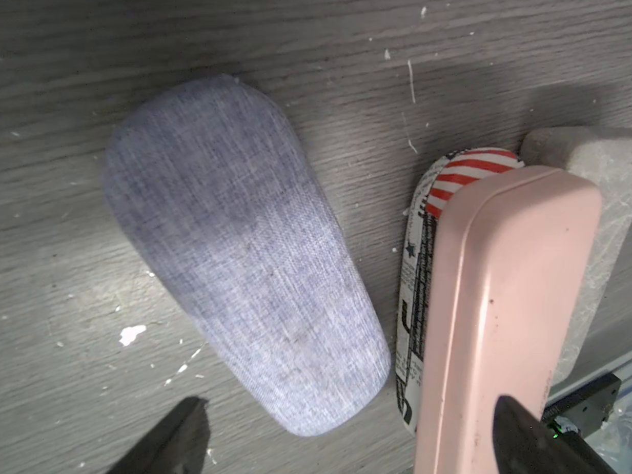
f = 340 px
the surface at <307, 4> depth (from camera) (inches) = 5
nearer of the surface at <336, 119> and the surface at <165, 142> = surface at <165, 142>
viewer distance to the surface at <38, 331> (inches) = 5
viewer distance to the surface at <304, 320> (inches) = 5
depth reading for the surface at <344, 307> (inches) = 6
